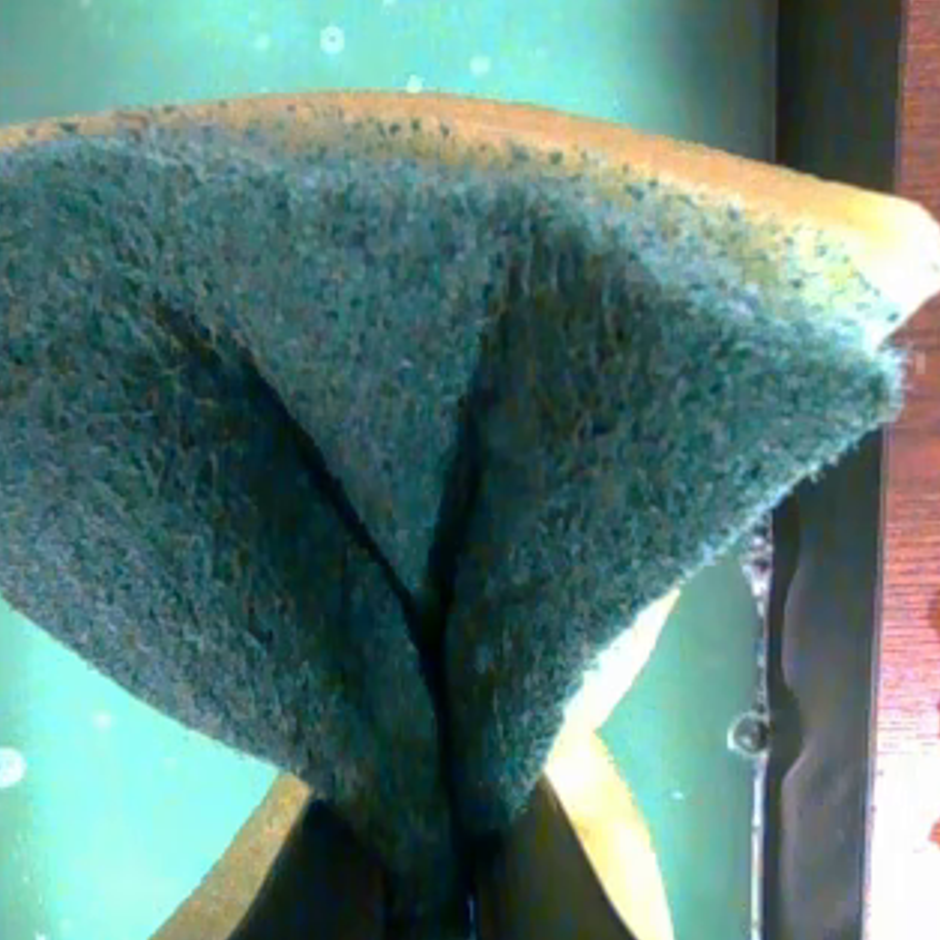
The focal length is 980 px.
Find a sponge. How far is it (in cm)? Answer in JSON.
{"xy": [363, 369], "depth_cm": 6.6}
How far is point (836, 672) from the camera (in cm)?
17.0
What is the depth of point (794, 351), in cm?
6.0
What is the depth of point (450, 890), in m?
0.069
